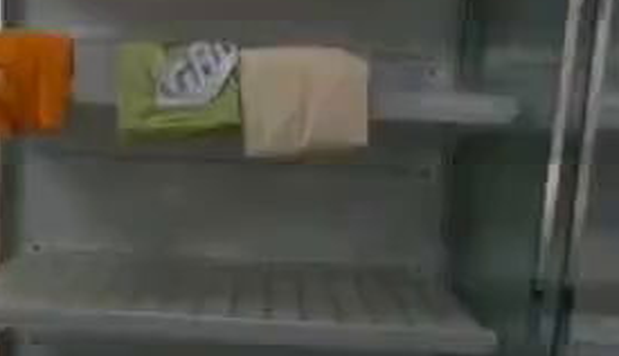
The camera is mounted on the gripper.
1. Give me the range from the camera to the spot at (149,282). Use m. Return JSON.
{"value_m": 1.325}
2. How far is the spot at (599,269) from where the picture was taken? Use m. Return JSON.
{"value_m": 1.549}
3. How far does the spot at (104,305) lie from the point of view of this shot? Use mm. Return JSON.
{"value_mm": 1183}
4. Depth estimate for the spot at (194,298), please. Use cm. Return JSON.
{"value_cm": 125.3}
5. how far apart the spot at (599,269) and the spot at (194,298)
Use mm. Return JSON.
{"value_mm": 838}
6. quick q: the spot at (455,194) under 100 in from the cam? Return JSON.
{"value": true}
